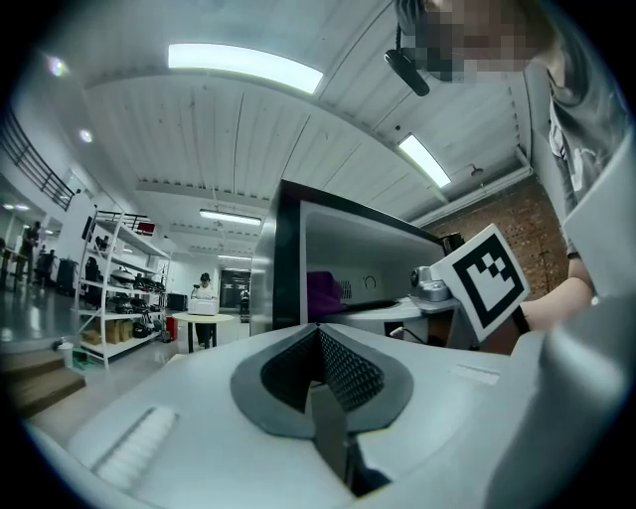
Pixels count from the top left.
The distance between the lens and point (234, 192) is 2.36 m.
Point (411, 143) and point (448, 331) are 1.84 m apart.
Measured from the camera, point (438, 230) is 2.68 m away.
